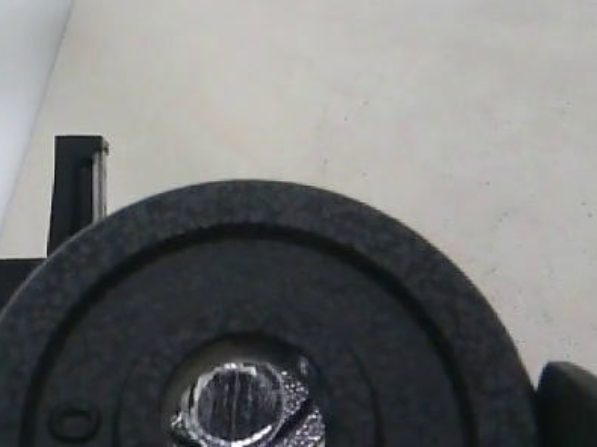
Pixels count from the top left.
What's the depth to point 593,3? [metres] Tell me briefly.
About 0.369m from the camera.
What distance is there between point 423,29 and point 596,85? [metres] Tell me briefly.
Estimated: 0.122m.
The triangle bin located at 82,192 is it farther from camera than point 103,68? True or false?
I can't find the triangle bin in this picture.
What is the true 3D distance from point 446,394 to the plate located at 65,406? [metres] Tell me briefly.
I get 0.057m.
